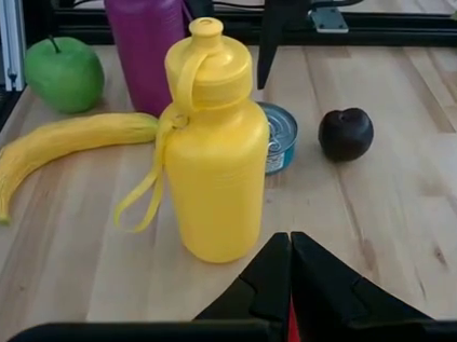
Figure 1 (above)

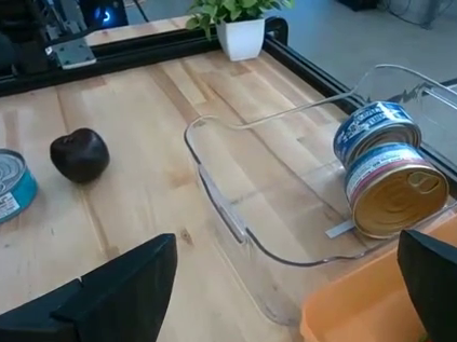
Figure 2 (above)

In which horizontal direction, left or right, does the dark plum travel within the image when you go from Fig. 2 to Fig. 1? Right
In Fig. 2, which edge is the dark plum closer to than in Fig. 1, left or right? Left
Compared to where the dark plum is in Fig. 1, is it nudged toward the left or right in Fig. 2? Left
